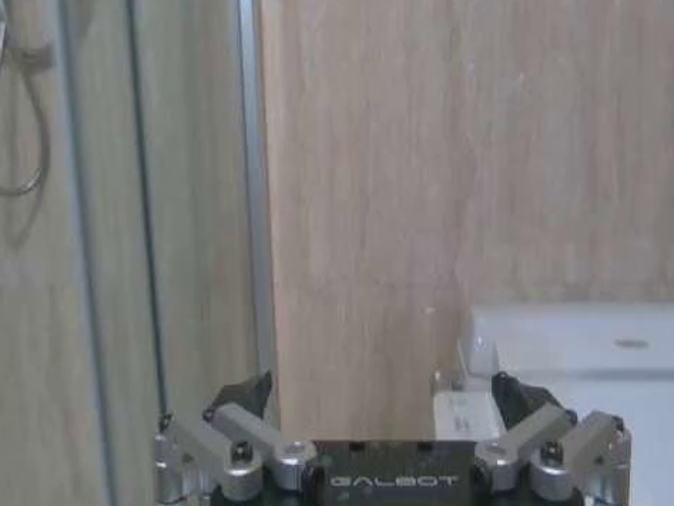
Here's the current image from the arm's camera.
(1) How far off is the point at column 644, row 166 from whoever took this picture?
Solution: 818mm from the camera.
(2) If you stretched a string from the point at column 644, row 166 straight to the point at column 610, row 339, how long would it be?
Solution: It comes to 331mm.
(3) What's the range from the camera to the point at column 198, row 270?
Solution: 758mm, roughly.
